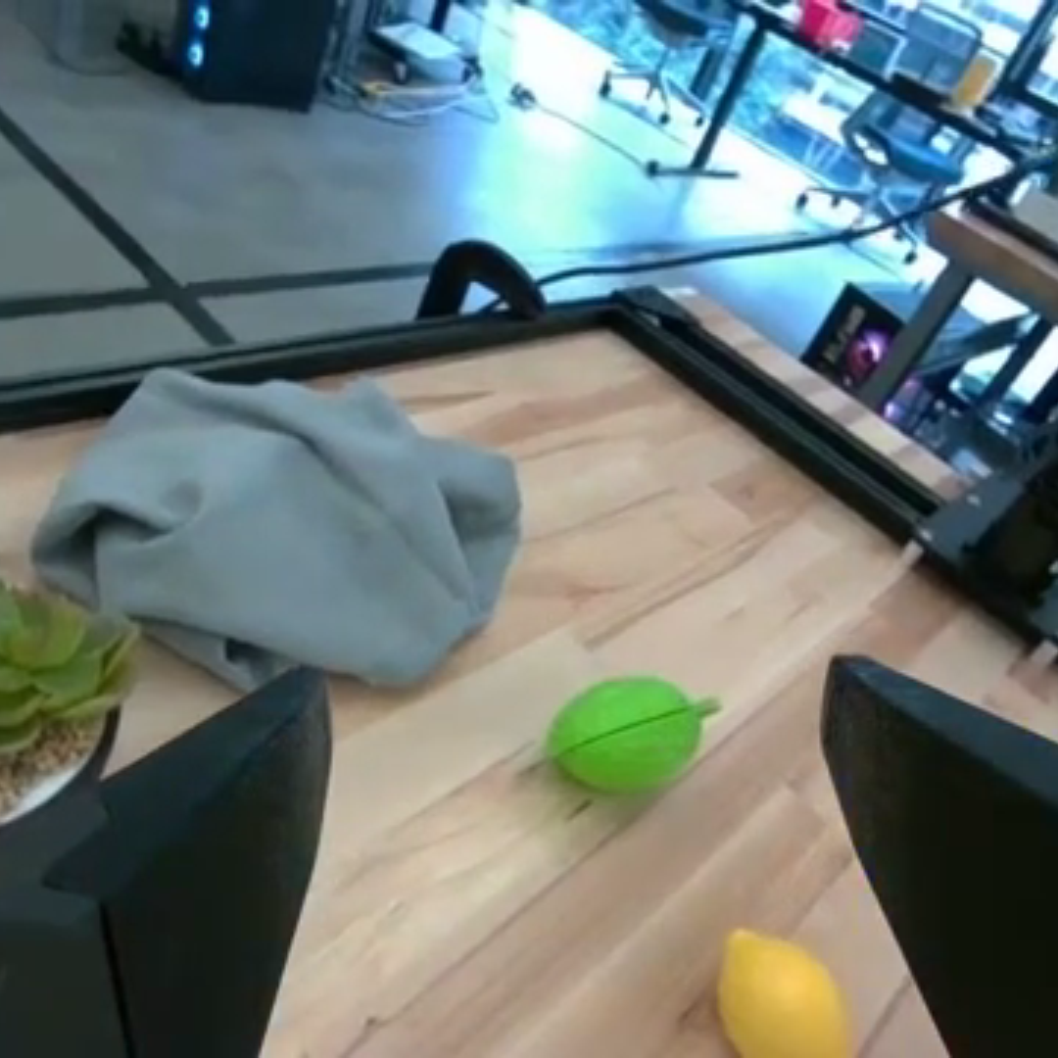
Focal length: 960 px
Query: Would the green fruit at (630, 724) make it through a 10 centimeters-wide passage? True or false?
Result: True.
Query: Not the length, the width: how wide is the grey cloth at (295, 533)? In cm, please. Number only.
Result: 19.6
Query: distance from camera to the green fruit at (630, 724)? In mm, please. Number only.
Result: 404
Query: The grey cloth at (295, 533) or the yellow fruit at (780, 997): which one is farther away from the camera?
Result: grey cloth
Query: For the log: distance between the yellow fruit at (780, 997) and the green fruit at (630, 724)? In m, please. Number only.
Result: 0.117
